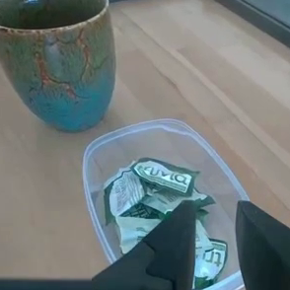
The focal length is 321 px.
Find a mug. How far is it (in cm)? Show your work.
Position in the image: (50, 54)
Endpoints: (0, 61), (115, 61)
Apparent span = 115 − 0 = 115 px
Physical span ≈ 9.0 cm
Depth = focal length × physical span / apparent span = 321 × 9.0 / 115 = 25.1 cm
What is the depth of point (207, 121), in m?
0.341
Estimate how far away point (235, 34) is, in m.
0.484
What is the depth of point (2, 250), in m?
0.232
